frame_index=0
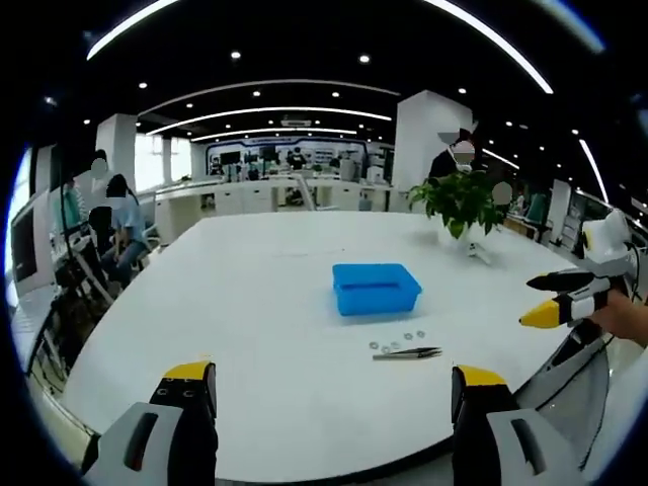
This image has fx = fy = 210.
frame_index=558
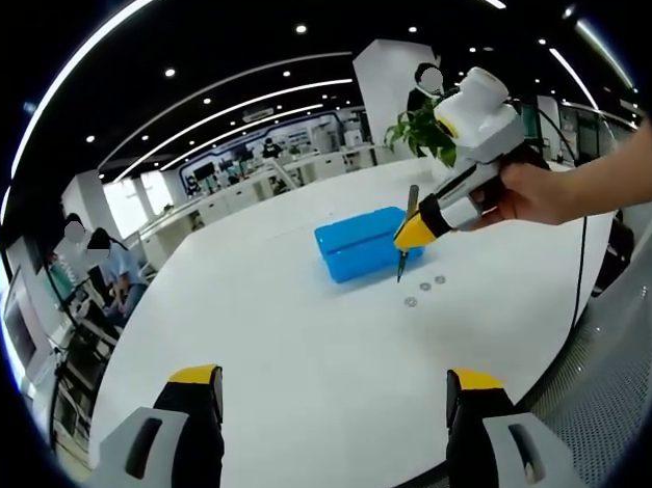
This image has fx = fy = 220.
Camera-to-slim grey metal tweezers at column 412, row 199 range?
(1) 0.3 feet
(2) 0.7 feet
(2) 0.7 feet
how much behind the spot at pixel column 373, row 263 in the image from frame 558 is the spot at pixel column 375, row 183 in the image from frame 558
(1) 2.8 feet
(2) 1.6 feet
(2) 1.6 feet
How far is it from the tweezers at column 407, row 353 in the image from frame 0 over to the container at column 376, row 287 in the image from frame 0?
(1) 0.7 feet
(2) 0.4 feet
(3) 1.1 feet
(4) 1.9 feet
(1) 0.7 feet
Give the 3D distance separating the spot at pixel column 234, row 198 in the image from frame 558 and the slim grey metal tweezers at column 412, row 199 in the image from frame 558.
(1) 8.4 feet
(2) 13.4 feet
(1) 8.4 feet
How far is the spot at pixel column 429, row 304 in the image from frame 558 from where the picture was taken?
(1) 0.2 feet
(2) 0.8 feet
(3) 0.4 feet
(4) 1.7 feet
(2) 0.8 feet
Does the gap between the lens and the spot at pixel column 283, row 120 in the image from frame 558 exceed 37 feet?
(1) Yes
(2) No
(2) No
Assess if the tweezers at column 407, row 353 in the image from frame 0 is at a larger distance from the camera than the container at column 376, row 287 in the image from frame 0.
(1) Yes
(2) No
(2) No
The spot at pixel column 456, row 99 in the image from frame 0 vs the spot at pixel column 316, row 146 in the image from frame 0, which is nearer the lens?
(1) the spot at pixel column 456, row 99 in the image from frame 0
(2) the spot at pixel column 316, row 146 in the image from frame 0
(1) the spot at pixel column 456, row 99 in the image from frame 0
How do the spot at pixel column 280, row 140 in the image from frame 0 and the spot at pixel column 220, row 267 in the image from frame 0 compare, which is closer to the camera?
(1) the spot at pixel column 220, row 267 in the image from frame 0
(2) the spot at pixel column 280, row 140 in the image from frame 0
(1) the spot at pixel column 220, row 267 in the image from frame 0
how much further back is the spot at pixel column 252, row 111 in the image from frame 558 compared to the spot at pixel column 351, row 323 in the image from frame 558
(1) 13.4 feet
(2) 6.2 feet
(1) 13.4 feet
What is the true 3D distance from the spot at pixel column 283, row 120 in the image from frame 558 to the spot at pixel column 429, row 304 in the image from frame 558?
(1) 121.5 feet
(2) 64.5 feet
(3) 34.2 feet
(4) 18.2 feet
(4) 18.2 feet
